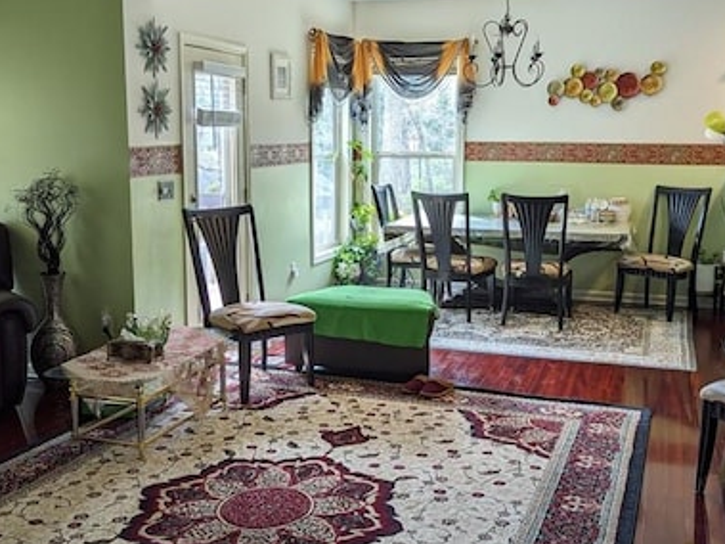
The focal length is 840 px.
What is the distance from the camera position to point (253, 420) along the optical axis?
13.4ft

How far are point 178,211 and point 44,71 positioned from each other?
1084mm

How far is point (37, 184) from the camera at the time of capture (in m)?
4.61

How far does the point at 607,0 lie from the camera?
680 centimetres

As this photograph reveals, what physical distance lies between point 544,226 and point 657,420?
2058 millimetres

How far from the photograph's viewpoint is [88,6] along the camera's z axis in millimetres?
4531

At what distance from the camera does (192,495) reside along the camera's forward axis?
330cm

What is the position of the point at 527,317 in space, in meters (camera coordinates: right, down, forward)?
(1.28, 0.35, 6.49)

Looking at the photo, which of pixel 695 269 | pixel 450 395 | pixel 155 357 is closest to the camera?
pixel 155 357

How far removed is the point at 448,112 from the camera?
7.45 metres

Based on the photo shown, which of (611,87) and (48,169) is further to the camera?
(611,87)

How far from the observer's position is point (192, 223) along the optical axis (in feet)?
15.1

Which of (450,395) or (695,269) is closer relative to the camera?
(450,395)

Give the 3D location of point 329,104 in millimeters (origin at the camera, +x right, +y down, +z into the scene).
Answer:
(-276, -1429, 7148)

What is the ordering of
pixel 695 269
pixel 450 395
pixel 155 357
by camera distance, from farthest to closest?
pixel 695 269 → pixel 450 395 → pixel 155 357

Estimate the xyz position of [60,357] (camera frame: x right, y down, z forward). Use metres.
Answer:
(-1.66, 0.47, 4.64)

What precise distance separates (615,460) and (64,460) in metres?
2.38

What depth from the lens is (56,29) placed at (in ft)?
15.2

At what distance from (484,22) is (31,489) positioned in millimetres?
5377

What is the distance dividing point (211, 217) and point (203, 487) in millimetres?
1809

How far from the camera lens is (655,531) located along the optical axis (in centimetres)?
307

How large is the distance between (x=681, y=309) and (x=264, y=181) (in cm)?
350

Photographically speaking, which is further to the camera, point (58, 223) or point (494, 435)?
point (58, 223)
